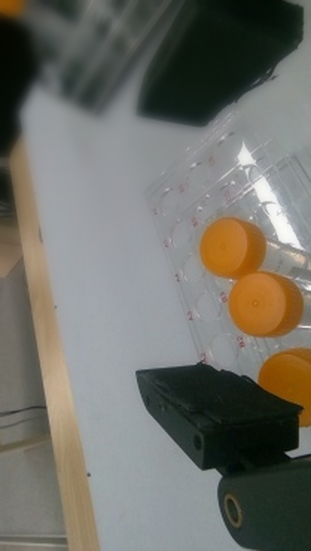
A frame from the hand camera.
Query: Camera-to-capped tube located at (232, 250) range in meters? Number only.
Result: 0.108
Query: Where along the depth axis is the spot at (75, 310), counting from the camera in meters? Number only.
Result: 0.390
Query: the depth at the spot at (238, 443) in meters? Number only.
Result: 0.063
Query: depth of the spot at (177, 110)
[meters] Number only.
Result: 0.095
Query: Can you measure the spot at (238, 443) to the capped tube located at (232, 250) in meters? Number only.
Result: 0.062
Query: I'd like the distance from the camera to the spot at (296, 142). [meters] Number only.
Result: 0.221
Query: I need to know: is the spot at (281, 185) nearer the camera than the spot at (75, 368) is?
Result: Yes.
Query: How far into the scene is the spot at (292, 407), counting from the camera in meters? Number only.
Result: 0.068
